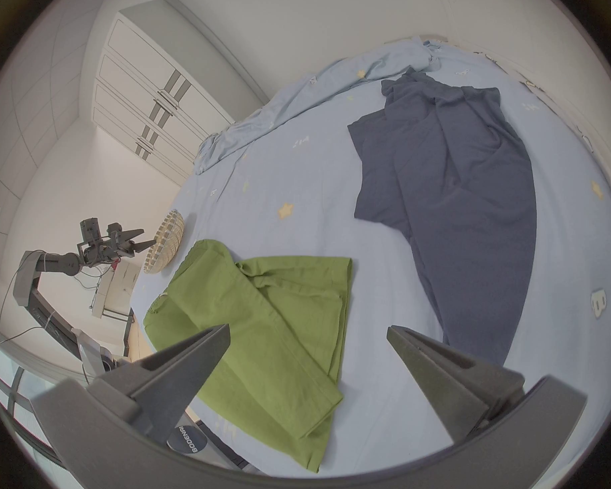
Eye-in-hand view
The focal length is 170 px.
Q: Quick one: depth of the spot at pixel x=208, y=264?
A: It's 0.326 m away.
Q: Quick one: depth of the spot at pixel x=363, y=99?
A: It's 0.386 m away.
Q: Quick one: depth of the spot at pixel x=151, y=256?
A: It's 0.591 m away.
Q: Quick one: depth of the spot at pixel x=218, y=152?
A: It's 0.807 m away.
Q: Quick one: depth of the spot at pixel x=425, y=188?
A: It's 0.185 m away.
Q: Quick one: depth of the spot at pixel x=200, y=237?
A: It's 0.476 m away.
